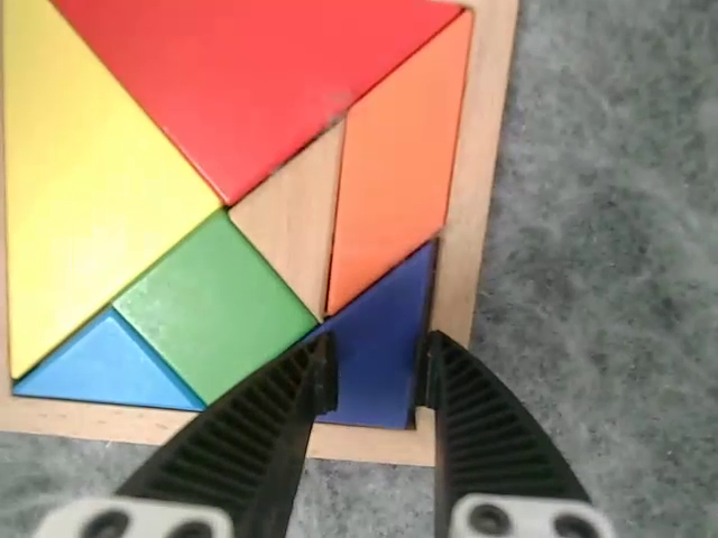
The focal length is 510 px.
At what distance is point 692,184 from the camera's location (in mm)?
126

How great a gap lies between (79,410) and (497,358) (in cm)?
11.3

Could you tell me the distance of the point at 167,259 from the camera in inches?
5.13

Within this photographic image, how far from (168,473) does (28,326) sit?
3.06 inches

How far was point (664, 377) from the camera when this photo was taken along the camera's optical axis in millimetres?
136

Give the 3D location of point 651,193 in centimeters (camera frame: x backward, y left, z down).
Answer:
(-12.7, -7.4, -1.7)

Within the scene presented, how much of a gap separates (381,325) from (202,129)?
0.066 meters

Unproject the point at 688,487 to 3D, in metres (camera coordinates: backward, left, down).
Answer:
(-0.142, -0.094, 0.063)

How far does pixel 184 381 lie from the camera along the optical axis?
0.442ft

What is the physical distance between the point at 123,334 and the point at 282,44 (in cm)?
8.3

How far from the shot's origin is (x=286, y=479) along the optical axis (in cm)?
9.7

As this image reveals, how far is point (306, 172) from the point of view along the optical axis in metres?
0.126

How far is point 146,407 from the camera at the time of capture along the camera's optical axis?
0.136 m

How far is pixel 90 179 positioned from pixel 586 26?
125 mm

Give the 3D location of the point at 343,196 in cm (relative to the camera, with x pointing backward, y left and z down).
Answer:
(-12.7, 0.2, -1.7)

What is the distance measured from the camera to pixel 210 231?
129mm

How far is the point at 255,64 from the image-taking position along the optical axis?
0.399 ft

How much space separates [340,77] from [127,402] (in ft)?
0.329
